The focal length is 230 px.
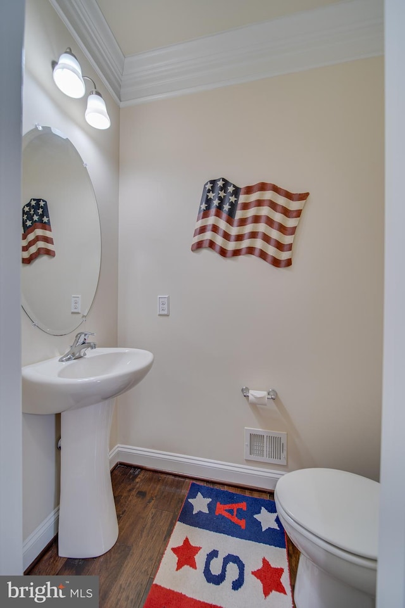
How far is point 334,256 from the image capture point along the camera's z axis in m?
1.28

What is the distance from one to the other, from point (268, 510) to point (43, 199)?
6.28 feet

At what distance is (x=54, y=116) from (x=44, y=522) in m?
1.86

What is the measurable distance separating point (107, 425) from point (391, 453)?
1076mm

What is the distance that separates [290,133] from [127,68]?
1.15 meters

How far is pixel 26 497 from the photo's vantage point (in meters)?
0.95

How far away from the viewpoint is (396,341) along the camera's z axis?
1.13 feet

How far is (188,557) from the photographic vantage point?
0.98m

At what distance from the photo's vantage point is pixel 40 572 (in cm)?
93

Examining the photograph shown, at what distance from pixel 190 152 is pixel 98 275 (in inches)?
38.1

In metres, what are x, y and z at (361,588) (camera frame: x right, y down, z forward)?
(0.47, 0.84, 0.68)

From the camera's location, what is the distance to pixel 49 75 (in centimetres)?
105

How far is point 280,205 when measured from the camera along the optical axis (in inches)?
52.1

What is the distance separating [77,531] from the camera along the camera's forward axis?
986 mm

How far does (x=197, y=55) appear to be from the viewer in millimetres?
1381

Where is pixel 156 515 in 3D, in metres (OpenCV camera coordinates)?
(-0.24, 1.09, 1.19)

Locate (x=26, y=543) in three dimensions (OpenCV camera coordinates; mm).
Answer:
(-706, 961, 928)

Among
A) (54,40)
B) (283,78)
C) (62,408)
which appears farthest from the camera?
(283,78)

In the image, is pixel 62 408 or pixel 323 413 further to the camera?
pixel 323 413

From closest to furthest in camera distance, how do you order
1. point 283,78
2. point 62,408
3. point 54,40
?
point 62,408
point 54,40
point 283,78

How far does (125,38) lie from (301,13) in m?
0.99

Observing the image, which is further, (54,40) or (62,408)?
(54,40)

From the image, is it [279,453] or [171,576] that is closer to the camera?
[171,576]
